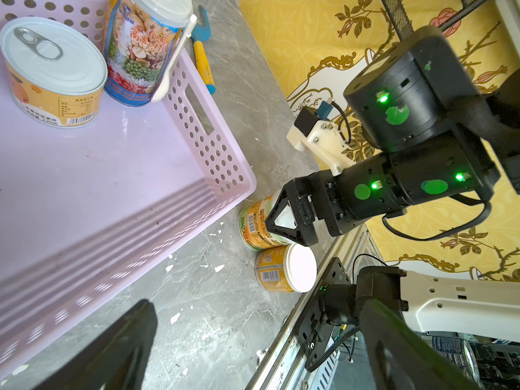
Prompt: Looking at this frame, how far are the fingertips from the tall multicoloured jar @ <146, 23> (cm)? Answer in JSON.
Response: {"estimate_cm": 25.4}

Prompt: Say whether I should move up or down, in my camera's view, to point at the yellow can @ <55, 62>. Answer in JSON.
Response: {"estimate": "up"}

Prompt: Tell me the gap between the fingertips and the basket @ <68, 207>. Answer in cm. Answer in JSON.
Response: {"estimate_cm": 23.3}

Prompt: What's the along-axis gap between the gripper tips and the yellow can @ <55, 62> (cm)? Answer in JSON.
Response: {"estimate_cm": 16.8}

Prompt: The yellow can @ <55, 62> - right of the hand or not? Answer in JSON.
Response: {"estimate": false}

